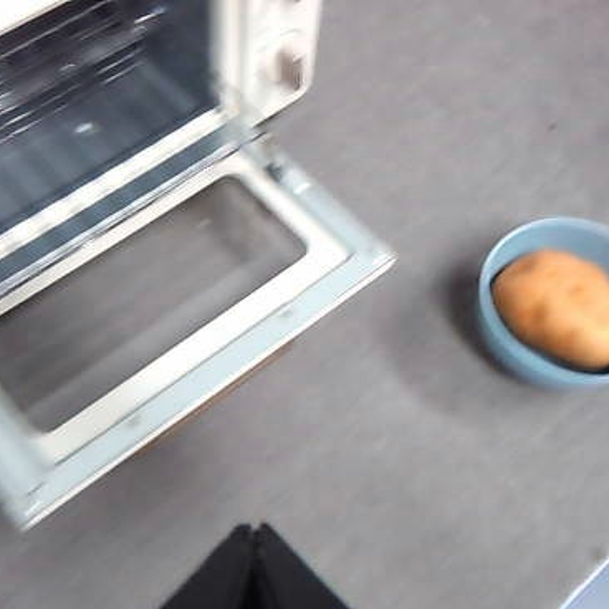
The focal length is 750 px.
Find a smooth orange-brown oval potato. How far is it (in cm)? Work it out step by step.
Position in the image: (558, 298)
Edge pixels: (543, 352), (588, 262)
Size in the image = √((588 - 543)² + (352 - 262)²) = 101 px
True size ≈ 6.6 cm
Distance = focal length · true size / size in the image = 750 · 6.6 / 101 = 49.0 cm
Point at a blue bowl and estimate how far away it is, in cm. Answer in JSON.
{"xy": [591, 240], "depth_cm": 51.2}
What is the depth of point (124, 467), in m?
0.486
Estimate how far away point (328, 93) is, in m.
0.616
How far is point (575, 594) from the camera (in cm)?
46.1
